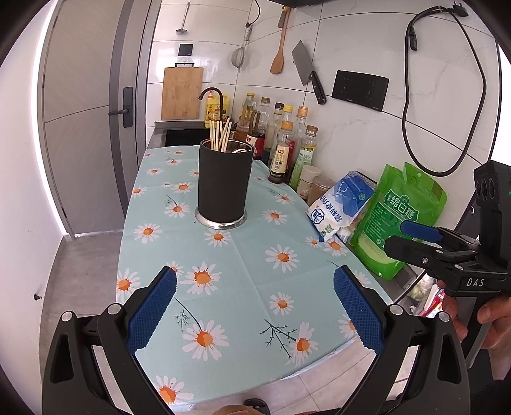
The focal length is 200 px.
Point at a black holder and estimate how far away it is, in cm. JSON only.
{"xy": [224, 175], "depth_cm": 34.5}
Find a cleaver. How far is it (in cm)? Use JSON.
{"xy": [307, 74], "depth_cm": 51.2}
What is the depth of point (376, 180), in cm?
39.4
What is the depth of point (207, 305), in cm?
25.9
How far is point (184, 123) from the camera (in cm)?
114.1
